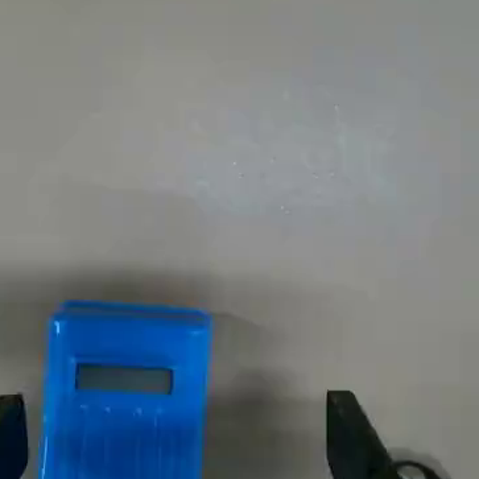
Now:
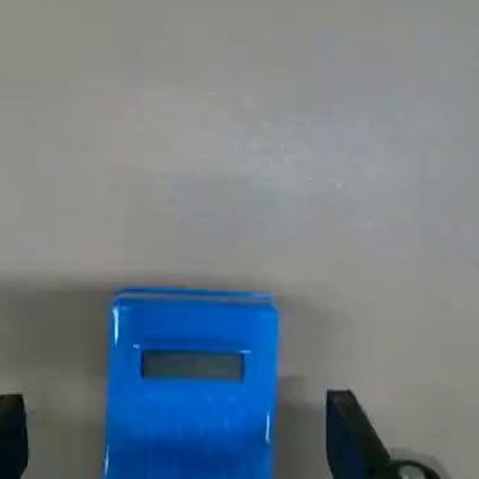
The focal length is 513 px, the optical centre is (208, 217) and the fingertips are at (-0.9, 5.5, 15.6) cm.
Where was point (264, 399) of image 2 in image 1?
[193, 410]
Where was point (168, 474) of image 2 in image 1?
[99, 477]
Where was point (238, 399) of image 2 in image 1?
[166, 411]
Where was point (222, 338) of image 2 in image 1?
[153, 354]
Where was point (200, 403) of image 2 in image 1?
[130, 414]
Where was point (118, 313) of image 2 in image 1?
[57, 326]
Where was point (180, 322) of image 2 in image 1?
[114, 337]
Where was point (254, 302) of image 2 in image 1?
[185, 320]
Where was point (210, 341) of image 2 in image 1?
[141, 356]
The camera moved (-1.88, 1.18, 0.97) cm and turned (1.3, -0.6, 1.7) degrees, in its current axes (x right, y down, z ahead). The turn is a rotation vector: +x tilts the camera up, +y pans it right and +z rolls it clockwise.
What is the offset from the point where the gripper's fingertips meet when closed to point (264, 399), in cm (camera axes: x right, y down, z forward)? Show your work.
In image 1: (193, 410)
Lens distortion: small
With the camera's turn undone = (193, 410) rotated by (-1.3, 0.6, -1.7) degrees = (204, 424)
Shift in x = 204 - 264 = -60 px
Pixels from centre = 204 - 208 = -4 px
Depth = (focal length · move right - pixels from centre · move ahead) / shift = (513 · (-1.88) - (-4) · 0.97) / (-60) = (-964.44 - (-3.88)) / (-60) = -960.56 / (-60) = 16.0 cm
Right of the camera = (x - centre x) · depth / focal length = (264 - 208) · 16.0 / 513 = 1.7 cm
Down from the camera = (y - centre y) · depth / focal length = (399 - 217) · 16.0 / 513 = 5.7 cm
From the fingertips = (right, down, depth) - fingertips = (1.7, 5.7, 16.0) - (-0.9, 5.5, 15.6) = (2.6, 0.2, 0.4) cm
Between the fingers? maybe
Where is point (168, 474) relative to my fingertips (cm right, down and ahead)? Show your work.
In image 1: (99, 477)
Lens distortion: small
With the camera's turn undone = (99, 477) rotated by (-1.3, 0.6, -1.7) degrees = (111, 494)
Shift in x = 111 - 168 = -57 px
Pixels from centre = 111 - 208 = -97 px
Depth = (focal length · move right - pixels from centre · move ahead) / shift = (513 · (-1.88) - (-97) · 0.97) / (-57) = (-964.44 - (-94.09)) / (-57) = -870.35 / (-57) = 15.3 cm
Right of the camera = (x - centre x) · depth / focal length = (168 - 208) · 15.3 / 513 = -1.2 cm
Down from the camera = (y - centre y) · depth / focal length = (474 - 217) · 15.3 / 513 = 7.7 cm
From the fingertips = (right, down, depth) - fingertips = (-1.2, 7.7, 15.3) - (-0.9, 5.5, 15.6) = (-0.3, 2.2, -0.3) cm
Between the fingers? no
